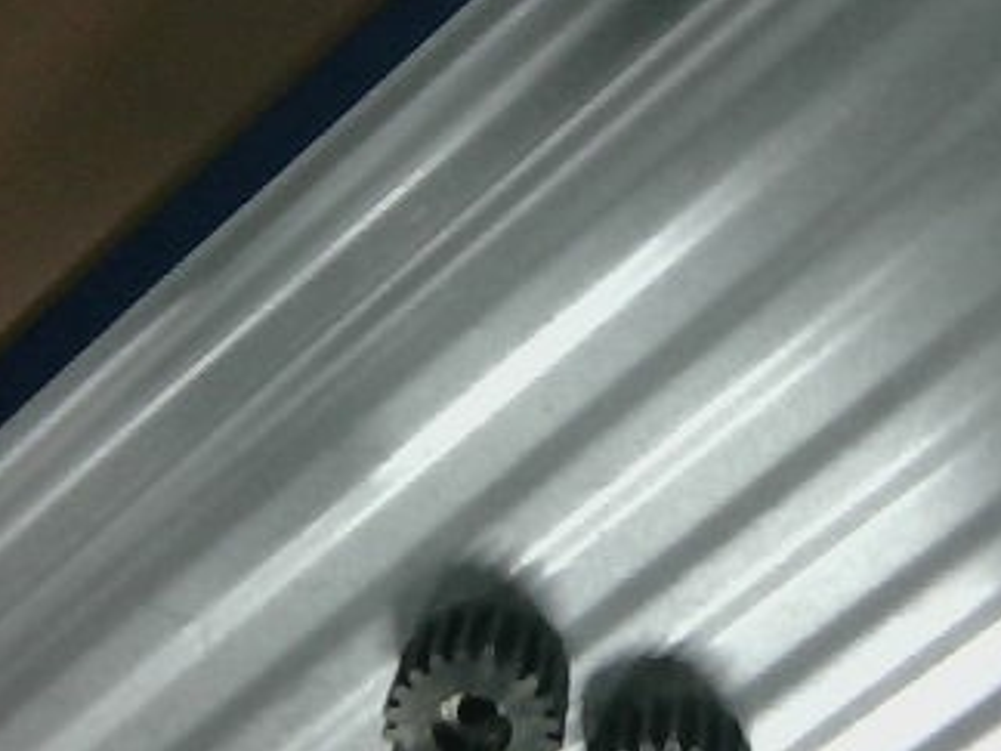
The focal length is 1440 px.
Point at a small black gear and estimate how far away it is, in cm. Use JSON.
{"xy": [480, 693], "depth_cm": 16.8}
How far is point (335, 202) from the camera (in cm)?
16.8
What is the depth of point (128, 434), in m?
0.176
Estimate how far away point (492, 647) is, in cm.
16.8
